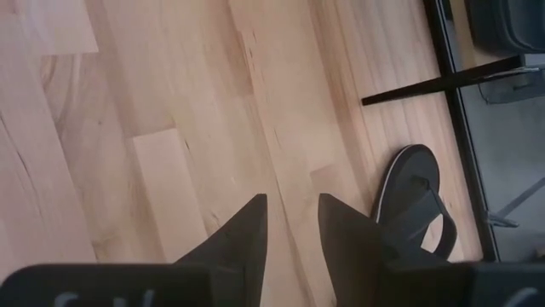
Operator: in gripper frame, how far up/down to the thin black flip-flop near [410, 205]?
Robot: Down: 0.129 m.
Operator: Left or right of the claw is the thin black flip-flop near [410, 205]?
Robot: Right!
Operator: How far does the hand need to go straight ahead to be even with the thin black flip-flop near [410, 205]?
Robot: Approximately 0.212 m.
